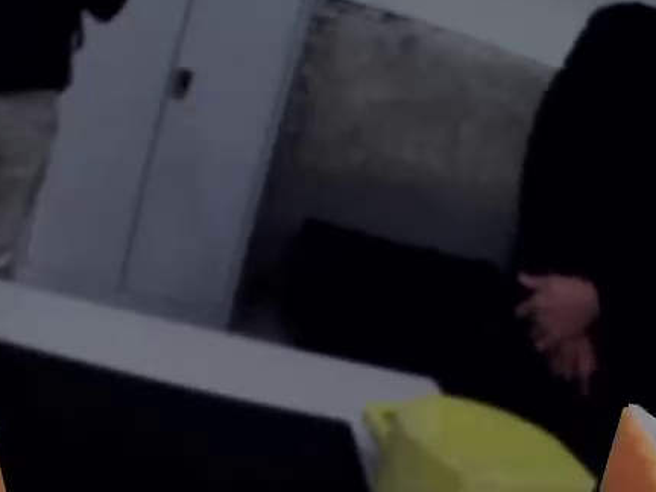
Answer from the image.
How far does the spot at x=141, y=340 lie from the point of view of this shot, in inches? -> About 41.0 in.
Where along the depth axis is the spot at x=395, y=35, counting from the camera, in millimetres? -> Maybe 3889 mm.
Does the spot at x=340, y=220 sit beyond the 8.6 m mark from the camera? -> no
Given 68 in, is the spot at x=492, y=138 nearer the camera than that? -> no
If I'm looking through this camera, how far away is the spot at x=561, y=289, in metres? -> About 1.237 m from the camera.
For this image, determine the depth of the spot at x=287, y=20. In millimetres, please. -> Roughly 3364 mm from the viewpoint.
